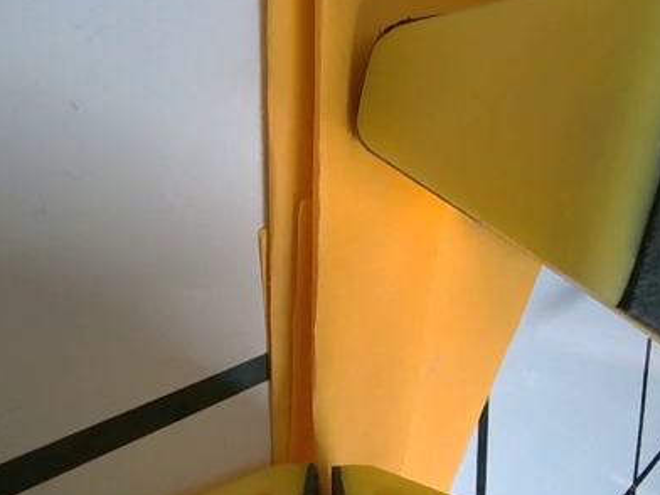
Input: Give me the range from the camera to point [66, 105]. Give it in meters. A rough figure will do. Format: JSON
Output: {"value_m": 0.06}
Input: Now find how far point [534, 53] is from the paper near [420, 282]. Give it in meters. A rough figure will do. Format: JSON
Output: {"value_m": 0.05}
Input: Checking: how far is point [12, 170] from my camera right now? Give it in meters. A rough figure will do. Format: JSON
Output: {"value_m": 0.06}
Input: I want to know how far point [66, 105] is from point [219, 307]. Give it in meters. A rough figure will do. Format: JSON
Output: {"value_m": 0.03}
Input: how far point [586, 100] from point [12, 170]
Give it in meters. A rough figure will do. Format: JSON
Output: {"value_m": 0.05}
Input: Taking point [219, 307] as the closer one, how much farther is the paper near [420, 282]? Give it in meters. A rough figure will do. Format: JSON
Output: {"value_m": 0.03}
